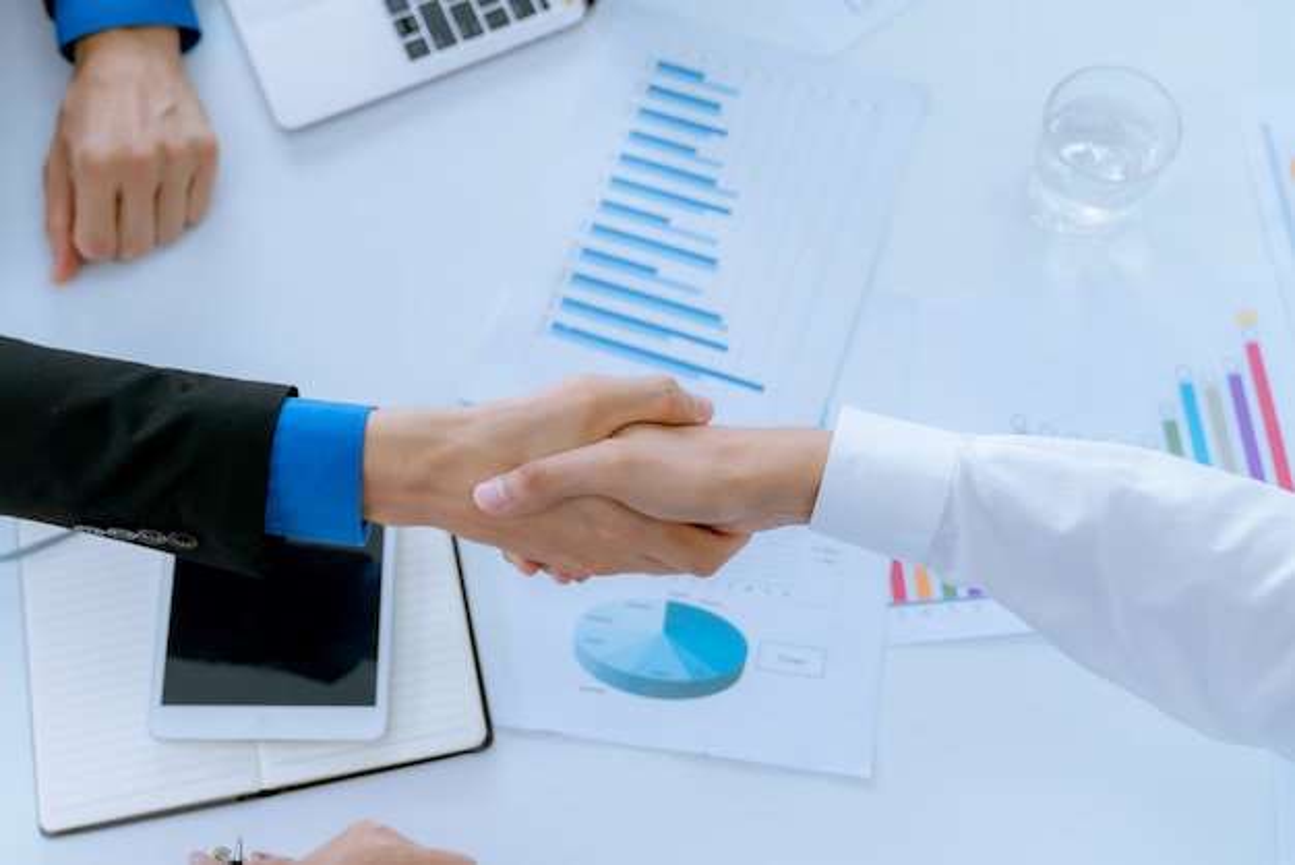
the blue shirt cuff near (317, 472) size along longest axis (millimetres) = 71
the glass of water near (1101, 150) breadth (millimetres) = 75
range to the blue shirt cuff near (317, 472) (millimetres) = 1090
the pie chart document near (698, 657) to the blue shirt cuff near (317, 472) straight line (millimetres) = 221
